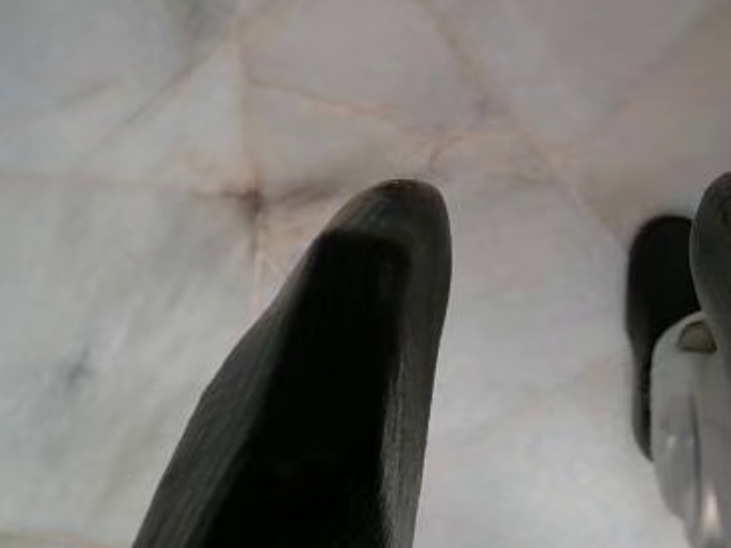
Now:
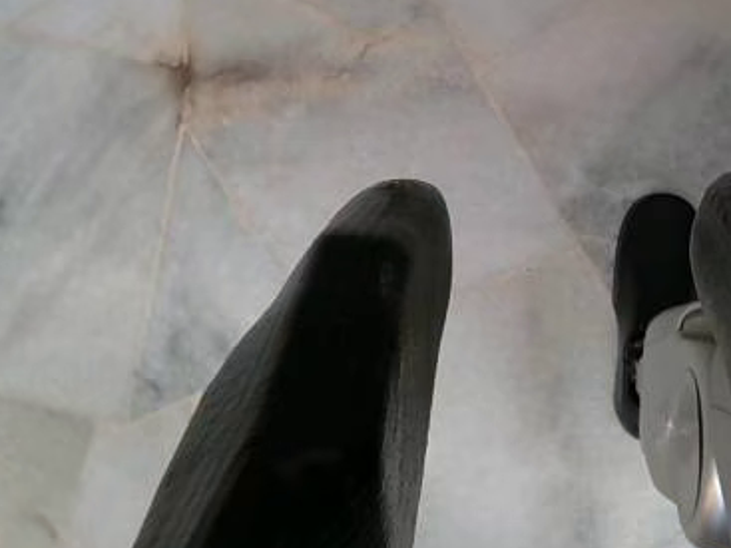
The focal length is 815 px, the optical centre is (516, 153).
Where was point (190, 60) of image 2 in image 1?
[257, 186]
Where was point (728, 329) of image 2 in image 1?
on the gripper
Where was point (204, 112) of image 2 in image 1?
[278, 237]
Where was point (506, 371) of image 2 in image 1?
[622, 461]
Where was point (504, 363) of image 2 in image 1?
[619, 453]
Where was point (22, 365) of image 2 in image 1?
[128, 514]
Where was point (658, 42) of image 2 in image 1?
out of view
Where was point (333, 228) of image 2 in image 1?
on the gripper
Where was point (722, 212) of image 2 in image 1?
on the gripper
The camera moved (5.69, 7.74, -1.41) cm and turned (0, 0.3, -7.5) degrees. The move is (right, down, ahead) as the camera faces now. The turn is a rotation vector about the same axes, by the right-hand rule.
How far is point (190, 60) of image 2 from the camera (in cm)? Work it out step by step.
Same point in image 1: (257, 186)
Lens distortion: small
With the camera's turn undone = (257, 186) rotated by (0, -0.3, 7.5) degrees = (250, 152)
Parallax in y = 152 - 60 = 92 px
Pixels from centre = 152 - 153 = -1 px
Depth = (focal length * move down - pixels from centre * move ahead) / parallax = (815 * 7.74 - (-1) * (-1.41)) / 92 = (6308.1 - 1.41) / 92 = 6306.69 / 92 = 68.6 cm
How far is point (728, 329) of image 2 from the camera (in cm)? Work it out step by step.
Same point in image 1: it moves with the camera, so can't triangulate
Depth: about 9.4 cm
